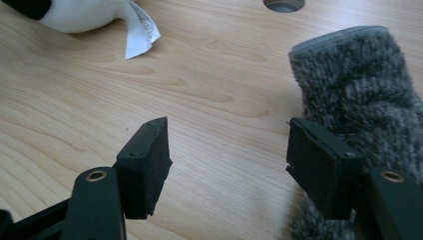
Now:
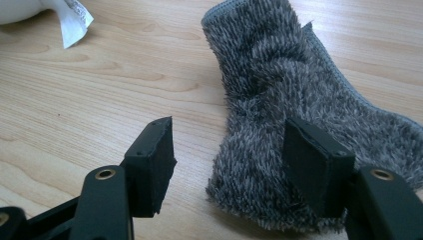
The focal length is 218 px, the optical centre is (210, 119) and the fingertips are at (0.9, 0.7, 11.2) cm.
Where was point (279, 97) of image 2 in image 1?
[380, 146]
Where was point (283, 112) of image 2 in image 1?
[387, 164]
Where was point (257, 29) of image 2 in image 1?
[357, 68]
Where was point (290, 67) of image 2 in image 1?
[398, 115]
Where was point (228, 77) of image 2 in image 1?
[314, 113]
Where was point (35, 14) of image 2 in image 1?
[107, 23]
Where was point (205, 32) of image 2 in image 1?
[293, 64]
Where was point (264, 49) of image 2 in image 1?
[364, 91]
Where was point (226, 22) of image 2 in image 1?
[323, 58]
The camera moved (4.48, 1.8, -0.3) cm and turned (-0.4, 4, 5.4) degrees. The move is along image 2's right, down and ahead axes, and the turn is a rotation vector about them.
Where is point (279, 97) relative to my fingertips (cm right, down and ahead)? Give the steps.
In image 1: (380, 146)
Lens distortion: small
Without the rotation = (380, 146) rotated by (0.4, -4, -5.4) degrees = (358, 129)
Disparity in x = 358 - 279 = 79 px
Pixels from centre = 358 - 210 = 148 px
Depth = (focal length × move right - pixels from centre × move ahead) / disparity = (218 × 4.48 - 148 × (-0.3)) / 79 = (976.64 - (-44.4)) / 79 = 1021.04 / 79 = 12.9 cm
Right of the camera = (x - centre x) × depth / focal length = (279 - 210) × 12.9 / 218 = 4.1 cm
Down from the camera = (y - centre y) × depth / focal length = (97 - 119) × 12.9 / 218 = -1.3 cm
From the fingertips = (right, down, depth) - fingertips = (4.1, -1.3, 12.9) - (0.9, 0.7, 11.2) = (3.2, -2.0, 1.7) cm
Would closing now pinch that exact spot? no
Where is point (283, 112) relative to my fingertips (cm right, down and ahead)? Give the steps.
In image 1: (387, 164)
Lens distortion: small
Without the rotation = (387, 164) rotated by (0.4, -4, -5.4) degrees = (366, 145)
Disparity in x = 366 - 283 = 83 px
Pixels from centre = 366 - 210 = 156 px
Depth = (focal length × move right - pixels from centre × move ahead) / disparity = (218 × 4.48 - 156 × (-0.3)) / 83 = (976.64 - (-46.8)) / 83 = 1023.44 / 83 = 12.3 cm
Right of the camera = (x - centre x) × depth / focal length = (283 - 210) × 12.3 / 218 = 4.1 cm
Down from the camera = (y - centre y) × depth / focal length = (112 - 119) × 12.3 / 218 = -0.4 cm
From the fingertips = (right, down, depth) - fingertips = (4.1, -0.4, 12.3) - (0.9, 0.7, 11.2) = (3.2, -1.1, 1.1) cm
Would closing now pinch that exact spot? maybe
